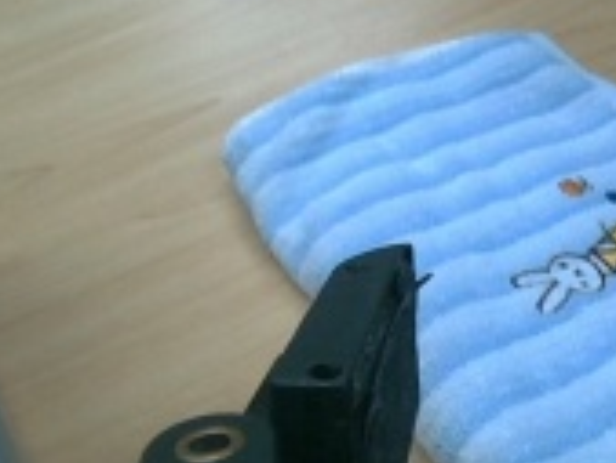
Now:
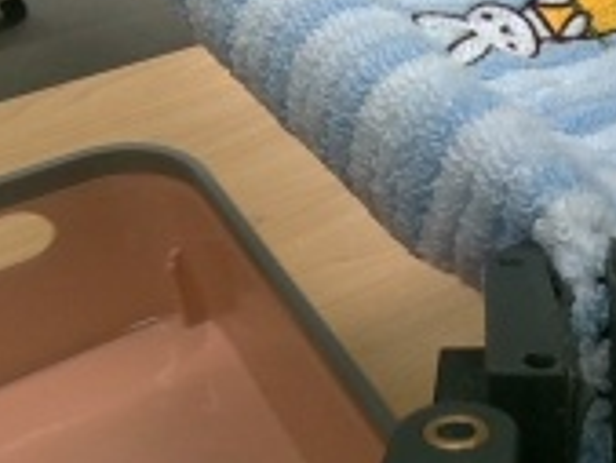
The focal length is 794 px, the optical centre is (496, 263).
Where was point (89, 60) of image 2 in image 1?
hidden
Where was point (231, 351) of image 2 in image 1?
out of view
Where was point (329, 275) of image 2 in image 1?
[127, 240]
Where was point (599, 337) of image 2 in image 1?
out of view
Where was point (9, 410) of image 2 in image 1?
out of view
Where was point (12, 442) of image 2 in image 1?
out of view
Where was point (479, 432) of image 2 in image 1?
on the gripper
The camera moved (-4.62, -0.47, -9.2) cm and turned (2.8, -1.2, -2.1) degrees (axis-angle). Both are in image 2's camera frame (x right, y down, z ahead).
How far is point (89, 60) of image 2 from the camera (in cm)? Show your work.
Same point in image 1: hidden, so can't triangulate
Estimated depth: about 157.8 cm
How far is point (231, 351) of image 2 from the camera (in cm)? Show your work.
Same point in image 1: out of view, so can't triangulate
Estimated depth: about 33.3 cm
